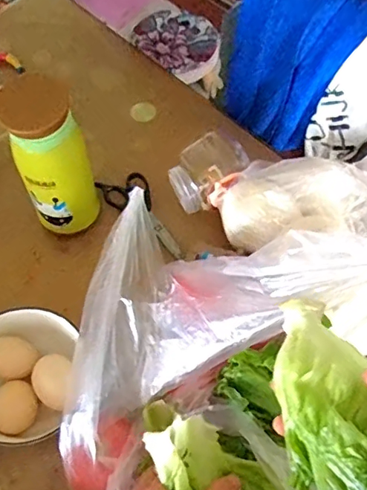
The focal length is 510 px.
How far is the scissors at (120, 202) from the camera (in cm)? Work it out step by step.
Edge pixels: (94, 182), (183, 255)
Actual size across the view ~ 13.5 cm
Size in pixels = sqrt((183 - 94)**2 + (255 - 182)**2) = 115 px
Distance = focal length * actual size / size in pixels = 510 * 13.5 / 115 = 59.9 cm
